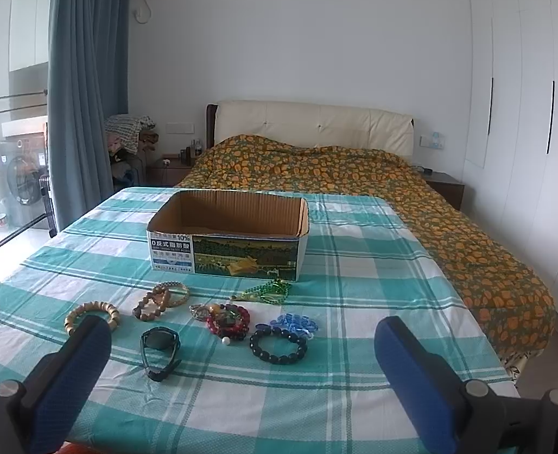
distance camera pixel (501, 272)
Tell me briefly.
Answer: 116.0 cm or so.
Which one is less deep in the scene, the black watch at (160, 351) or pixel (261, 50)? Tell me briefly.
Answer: Going with the black watch at (160, 351).
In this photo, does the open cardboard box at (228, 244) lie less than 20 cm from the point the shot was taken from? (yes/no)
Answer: no
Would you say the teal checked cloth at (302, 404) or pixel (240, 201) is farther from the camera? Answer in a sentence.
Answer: Pixel (240, 201) is further away.
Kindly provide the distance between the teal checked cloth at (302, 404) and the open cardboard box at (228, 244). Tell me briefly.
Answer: Best guess: 30.3 cm.
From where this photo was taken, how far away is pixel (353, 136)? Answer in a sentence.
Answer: I'd say 258.4 cm.
